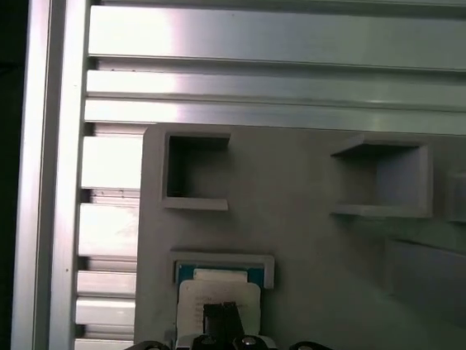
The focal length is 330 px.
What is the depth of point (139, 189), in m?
0.195
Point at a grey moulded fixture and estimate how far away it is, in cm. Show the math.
Pixel: (386, 169)
Opposite edges: (339, 175), (432, 175)
Size in pixels = 432 - 339 = 93 px
True size: about 4.8 cm
Depth = focal length * true size / size in pixels = 330 * 4.8 / 93 = 17.0 cm
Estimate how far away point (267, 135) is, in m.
0.190
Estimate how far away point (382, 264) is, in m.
0.186
